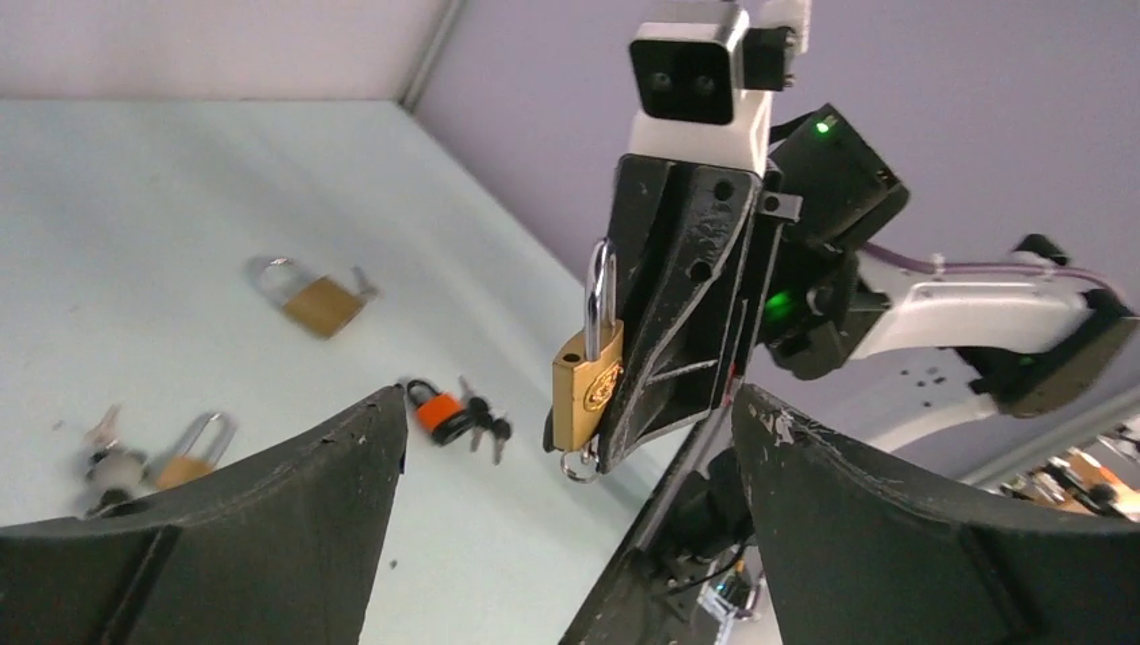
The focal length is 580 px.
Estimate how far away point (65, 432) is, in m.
0.383
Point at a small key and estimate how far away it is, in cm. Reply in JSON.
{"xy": [500, 426], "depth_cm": 59.9}
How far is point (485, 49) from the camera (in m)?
0.905
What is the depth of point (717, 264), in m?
0.212
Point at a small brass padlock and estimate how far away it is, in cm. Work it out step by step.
Location: (315, 301)
Opposite edges: (263, 271), (348, 321)
Size in pixels = sqrt((348 - 263)^2 + (321 - 271)^2) = 99 px
Actual size: about 9.9 cm
Depth = focal length * actual size / size in pixels = 580 * 9.9 / 99 = 58.0 cm
